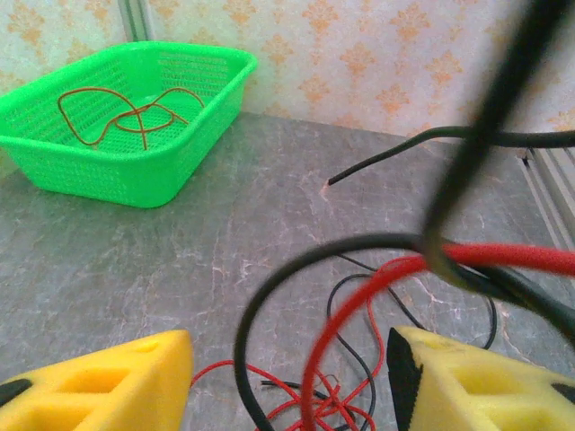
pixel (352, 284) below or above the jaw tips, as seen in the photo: above
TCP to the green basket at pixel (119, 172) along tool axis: 28.1cm
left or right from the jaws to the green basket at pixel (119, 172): left
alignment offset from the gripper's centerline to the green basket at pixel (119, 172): left: 17.8cm, down: 4.8cm
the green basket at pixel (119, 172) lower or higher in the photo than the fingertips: higher
